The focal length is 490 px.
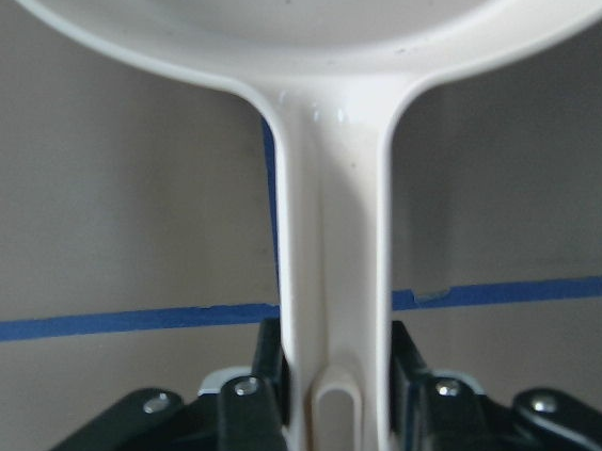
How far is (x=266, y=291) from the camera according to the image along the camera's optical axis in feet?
0.683

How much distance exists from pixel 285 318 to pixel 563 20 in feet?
0.387

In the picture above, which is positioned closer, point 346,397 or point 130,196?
point 346,397

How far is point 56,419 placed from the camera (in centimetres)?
22.3

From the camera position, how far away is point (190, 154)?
194 millimetres

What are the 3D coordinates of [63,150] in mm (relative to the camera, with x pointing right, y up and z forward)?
(-94, 30, 195)

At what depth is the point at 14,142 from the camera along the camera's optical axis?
194mm

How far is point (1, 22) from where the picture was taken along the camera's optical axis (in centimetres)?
18.2

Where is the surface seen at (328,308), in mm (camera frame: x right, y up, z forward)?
(8, -24, 145)

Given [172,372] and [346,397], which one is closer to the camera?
[346,397]

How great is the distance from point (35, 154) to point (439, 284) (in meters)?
0.172

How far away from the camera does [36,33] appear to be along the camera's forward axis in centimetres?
18.3

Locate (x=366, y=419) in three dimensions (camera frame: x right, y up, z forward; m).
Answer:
(0.019, -0.056, 0.142)

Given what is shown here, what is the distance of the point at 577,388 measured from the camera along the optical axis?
0.721 feet

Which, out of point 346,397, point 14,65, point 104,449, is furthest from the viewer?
point 14,65

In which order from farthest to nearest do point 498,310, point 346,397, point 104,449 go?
point 498,310, point 346,397, point 104,449

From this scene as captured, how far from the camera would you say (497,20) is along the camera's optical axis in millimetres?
161

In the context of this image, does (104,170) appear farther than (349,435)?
Yes

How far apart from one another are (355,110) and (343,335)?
6.5 cm

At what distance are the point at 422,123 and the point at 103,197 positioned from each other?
0.130 meters

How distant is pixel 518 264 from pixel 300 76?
0.416ft

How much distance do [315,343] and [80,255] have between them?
0.382 ft

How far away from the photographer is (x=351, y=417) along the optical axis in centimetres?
14.2
